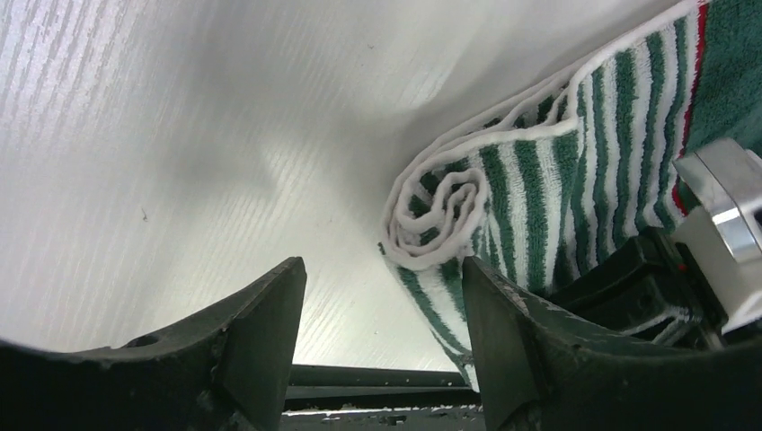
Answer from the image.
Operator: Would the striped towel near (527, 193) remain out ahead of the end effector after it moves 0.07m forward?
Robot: No.
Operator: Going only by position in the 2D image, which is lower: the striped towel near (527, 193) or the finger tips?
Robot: The finger tips.
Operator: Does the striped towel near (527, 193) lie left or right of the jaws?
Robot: Right.
